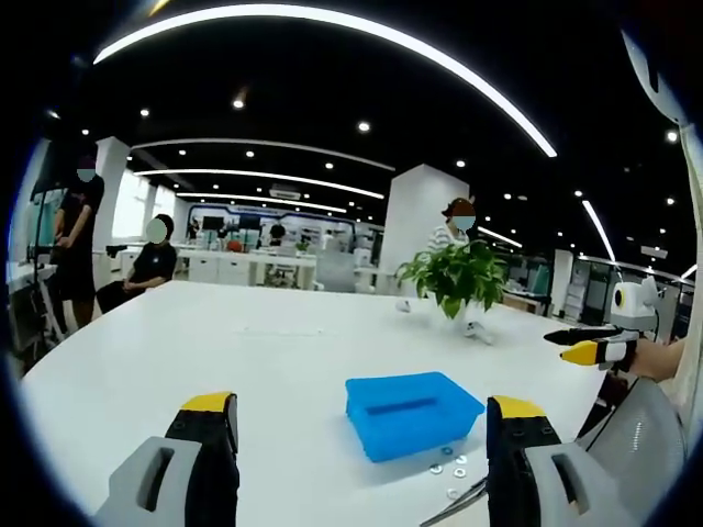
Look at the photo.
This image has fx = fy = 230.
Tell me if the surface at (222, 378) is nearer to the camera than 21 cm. no
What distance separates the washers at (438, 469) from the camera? approx. 20.2 cm
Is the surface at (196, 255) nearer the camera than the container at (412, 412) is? no
